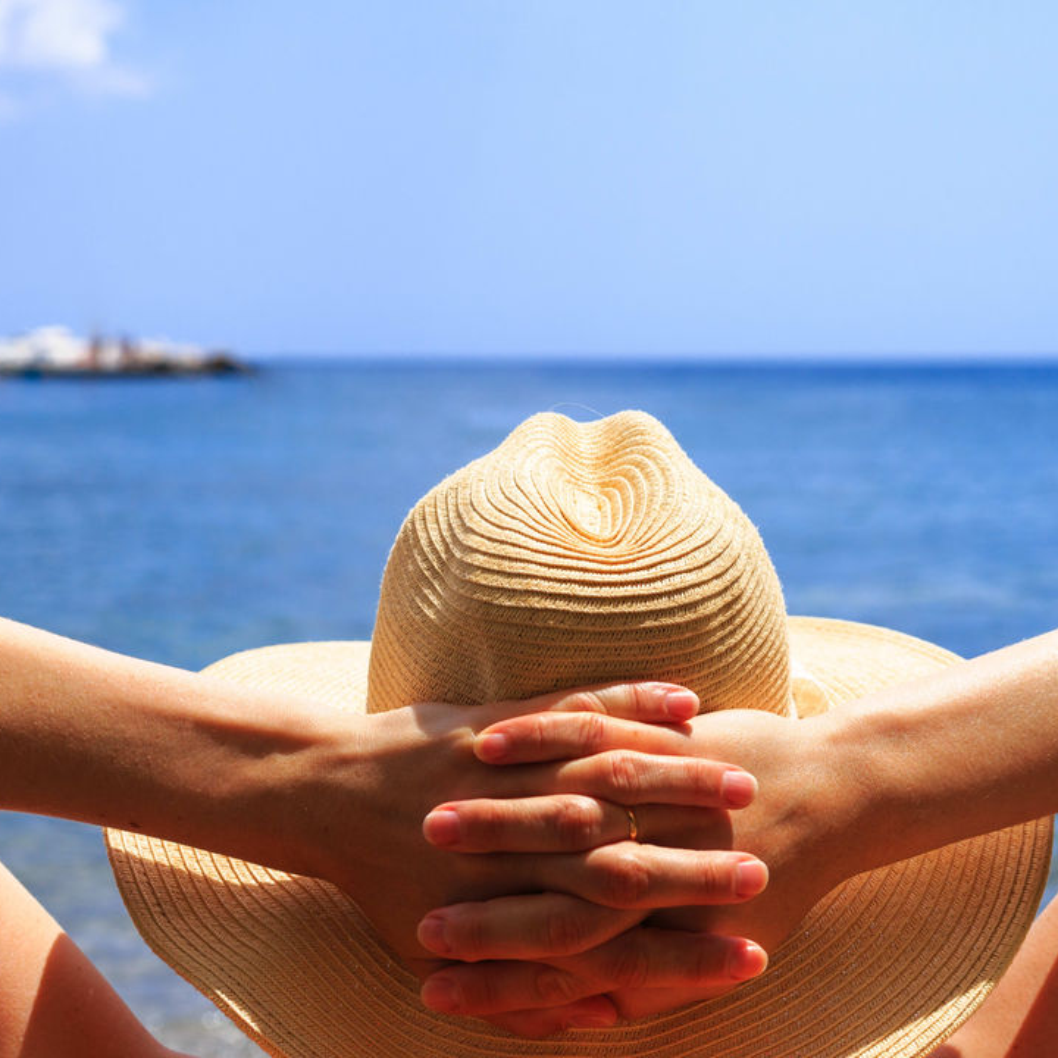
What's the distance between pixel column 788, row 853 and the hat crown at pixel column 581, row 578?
About 13.9 centimeters.
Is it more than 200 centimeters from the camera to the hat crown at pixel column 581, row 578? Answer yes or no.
No.
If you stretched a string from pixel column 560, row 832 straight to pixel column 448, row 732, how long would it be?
About 6.2 centimeters.
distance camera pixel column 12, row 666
About 76.5 centimeters.
